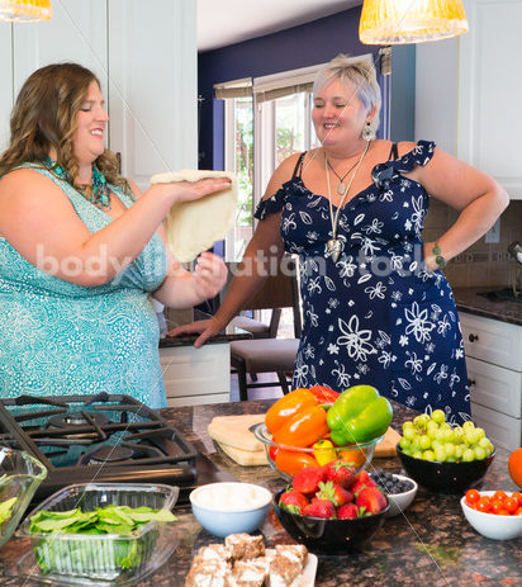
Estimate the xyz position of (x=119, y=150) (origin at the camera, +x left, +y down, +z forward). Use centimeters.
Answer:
(52, -52, 307)

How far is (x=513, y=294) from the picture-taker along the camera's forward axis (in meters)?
3.79

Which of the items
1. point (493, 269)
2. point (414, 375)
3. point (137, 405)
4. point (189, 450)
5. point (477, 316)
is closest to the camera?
point (189, 450)

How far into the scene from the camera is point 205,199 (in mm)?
1945

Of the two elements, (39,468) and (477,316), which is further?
(477,316)

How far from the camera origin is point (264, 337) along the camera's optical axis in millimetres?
5405

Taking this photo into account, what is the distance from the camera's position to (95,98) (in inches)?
76.6

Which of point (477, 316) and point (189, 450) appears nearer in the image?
point (189, 450)

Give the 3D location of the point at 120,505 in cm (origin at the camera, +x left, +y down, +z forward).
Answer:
(19, 29, 116)

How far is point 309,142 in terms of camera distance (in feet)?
23.0

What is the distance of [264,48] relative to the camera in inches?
282

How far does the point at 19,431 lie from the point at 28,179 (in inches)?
24.4

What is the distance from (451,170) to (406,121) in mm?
1966

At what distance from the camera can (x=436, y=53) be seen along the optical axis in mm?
3742

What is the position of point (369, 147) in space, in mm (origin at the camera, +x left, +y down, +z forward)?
(-326, -439, 2545)

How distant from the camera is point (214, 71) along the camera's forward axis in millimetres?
8237

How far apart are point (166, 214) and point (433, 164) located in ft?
3.26

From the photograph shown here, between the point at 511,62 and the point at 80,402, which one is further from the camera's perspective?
the point at 511,62

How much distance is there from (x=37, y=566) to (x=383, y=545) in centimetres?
47

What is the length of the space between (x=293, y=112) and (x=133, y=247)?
5652mm

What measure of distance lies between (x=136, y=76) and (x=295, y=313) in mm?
2099

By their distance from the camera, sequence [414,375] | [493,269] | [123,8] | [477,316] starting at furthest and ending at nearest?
[493,269] > [477,316] > [123,8] > [414,375]

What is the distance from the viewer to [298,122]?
7161 mm
